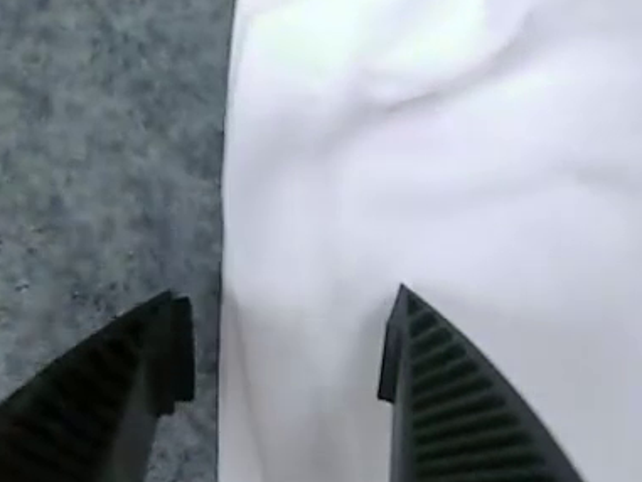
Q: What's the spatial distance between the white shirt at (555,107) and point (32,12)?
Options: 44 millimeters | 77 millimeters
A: 77 millimeters
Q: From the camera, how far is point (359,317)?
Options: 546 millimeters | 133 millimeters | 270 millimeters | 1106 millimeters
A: 133 millimeters
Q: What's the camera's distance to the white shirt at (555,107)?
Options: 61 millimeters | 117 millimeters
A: 117 millimeters
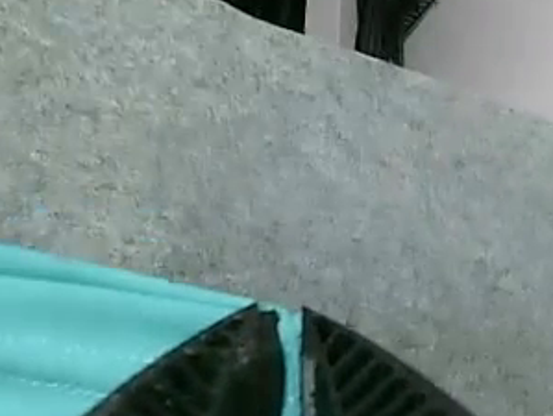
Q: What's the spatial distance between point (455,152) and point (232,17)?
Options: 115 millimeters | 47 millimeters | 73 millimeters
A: 115 millimeters
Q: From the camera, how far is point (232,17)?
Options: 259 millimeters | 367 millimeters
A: 367 millimeters
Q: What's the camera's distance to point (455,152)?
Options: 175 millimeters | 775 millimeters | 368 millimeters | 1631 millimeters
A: 368 millimeters
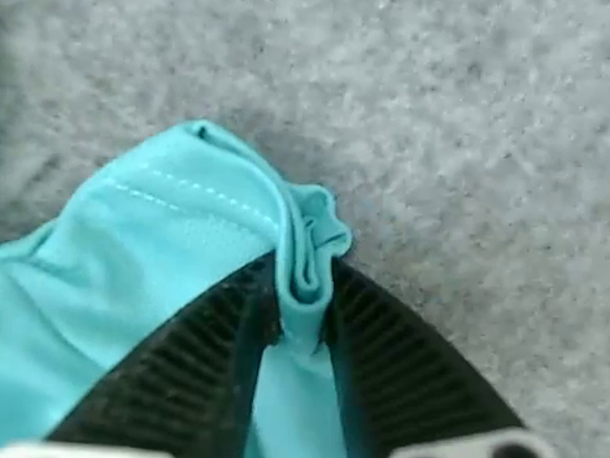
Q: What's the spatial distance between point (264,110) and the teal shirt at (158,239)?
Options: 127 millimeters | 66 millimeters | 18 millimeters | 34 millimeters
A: 34 millimeters
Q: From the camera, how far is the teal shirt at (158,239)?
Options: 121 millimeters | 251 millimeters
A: 121 millimeters
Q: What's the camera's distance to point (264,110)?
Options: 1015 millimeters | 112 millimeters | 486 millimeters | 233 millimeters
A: 112 millimeters
